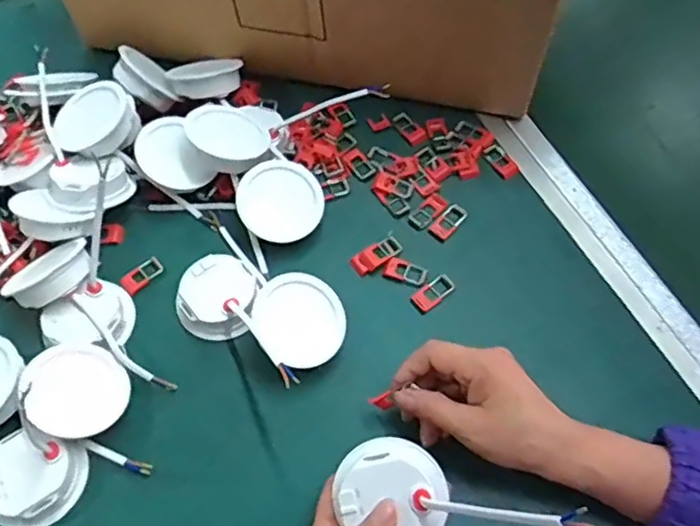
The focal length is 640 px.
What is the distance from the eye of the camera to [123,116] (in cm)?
56.0

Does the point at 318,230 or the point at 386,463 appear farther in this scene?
the point at 318,230

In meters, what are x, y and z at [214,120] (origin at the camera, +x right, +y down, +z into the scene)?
(-0.120, -0.126, 0.563)

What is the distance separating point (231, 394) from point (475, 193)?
0.277 meters

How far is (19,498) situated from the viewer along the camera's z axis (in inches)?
17.26

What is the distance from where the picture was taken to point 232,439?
0.478m

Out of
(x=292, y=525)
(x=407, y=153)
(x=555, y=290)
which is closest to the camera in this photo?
(x=292, y=525)

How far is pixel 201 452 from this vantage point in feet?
1.558

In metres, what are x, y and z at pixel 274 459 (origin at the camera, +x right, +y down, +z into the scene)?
(-0.056, 0.146, 0.472)

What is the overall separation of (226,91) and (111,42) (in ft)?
0.460

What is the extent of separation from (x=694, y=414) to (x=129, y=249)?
473mm

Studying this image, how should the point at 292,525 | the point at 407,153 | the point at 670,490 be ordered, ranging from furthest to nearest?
the point at 407,153 > the point at 292,525 > the point at 670,490

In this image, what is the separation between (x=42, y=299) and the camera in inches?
19.68

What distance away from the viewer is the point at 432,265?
0.540 metres

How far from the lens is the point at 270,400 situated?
48.8cm

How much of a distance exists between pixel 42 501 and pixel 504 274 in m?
0.388

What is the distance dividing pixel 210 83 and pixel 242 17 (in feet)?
0.224

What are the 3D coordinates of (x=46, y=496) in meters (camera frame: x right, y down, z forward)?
(-0.210, 0.162, 0.441)

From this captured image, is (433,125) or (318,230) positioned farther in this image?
(433,125)

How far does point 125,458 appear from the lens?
0.468 meters

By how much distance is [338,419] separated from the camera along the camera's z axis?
0.482 metres

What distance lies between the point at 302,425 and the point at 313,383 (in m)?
0.032
